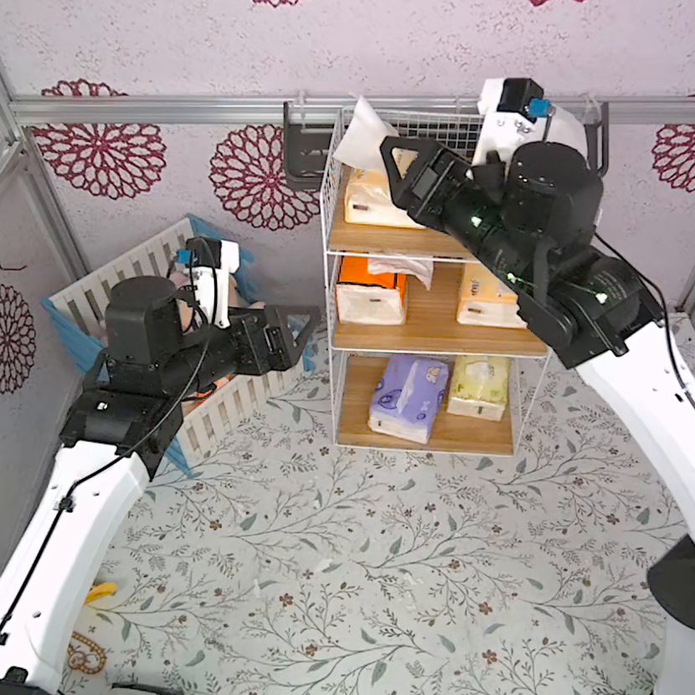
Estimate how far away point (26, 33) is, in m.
0.877
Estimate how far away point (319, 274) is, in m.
0.759
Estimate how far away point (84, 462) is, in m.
0.496
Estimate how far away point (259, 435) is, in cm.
105.9
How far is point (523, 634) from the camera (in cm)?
85.0
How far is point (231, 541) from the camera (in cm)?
93.7
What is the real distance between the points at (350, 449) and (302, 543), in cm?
18.0
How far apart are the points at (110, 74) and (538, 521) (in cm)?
92.9
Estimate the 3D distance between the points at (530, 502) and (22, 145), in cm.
96.9
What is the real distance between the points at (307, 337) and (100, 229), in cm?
66.2
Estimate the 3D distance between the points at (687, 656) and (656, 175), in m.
0.802
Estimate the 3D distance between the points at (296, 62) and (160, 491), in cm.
68.4
